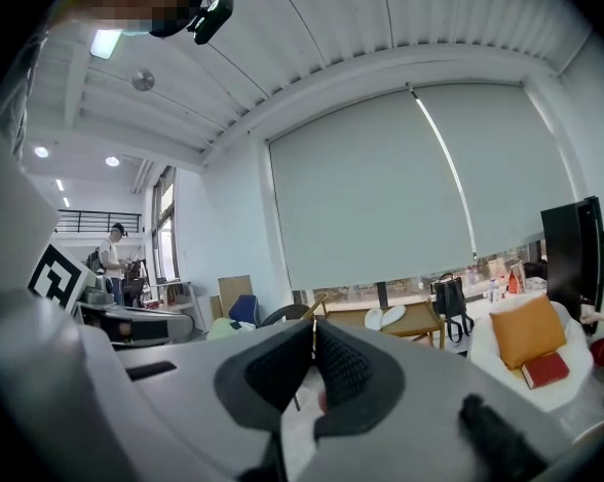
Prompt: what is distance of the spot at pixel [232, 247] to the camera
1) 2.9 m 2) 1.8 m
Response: 2)

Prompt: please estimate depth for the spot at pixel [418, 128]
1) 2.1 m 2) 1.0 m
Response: 2)

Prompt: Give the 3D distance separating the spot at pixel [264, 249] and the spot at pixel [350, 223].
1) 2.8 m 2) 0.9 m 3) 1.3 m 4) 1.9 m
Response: 2)

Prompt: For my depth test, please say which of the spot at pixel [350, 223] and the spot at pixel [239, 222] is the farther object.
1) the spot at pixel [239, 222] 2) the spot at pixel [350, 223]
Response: 1)

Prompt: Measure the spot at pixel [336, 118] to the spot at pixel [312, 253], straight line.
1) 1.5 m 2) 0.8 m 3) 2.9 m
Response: 1)

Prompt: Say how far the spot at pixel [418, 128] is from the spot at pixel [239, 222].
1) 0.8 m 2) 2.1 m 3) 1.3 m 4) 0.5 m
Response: 2)

